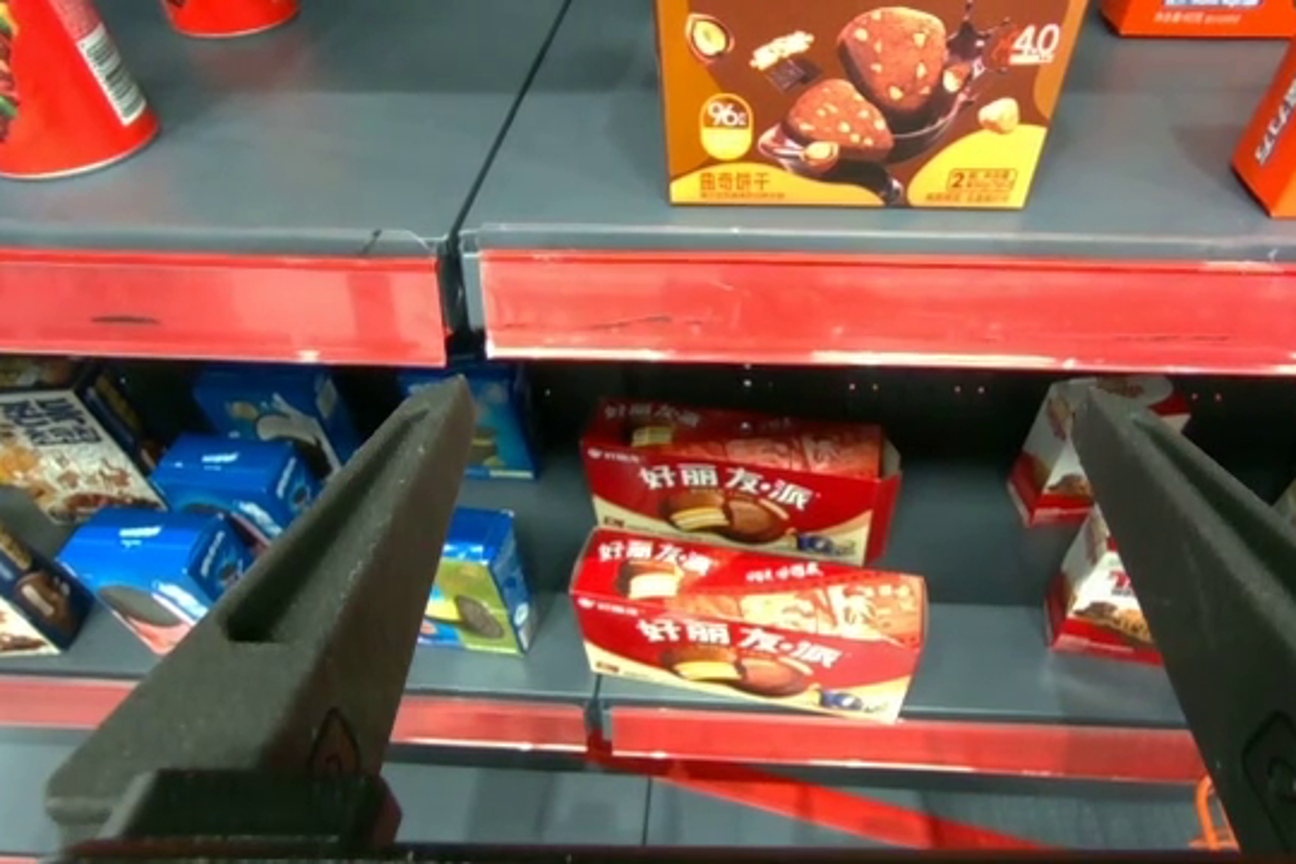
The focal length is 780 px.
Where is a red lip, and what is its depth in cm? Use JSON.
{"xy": [968, 313], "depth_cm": 28.4}
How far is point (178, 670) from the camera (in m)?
0.07
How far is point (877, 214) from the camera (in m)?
0.28
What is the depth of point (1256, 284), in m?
0.27
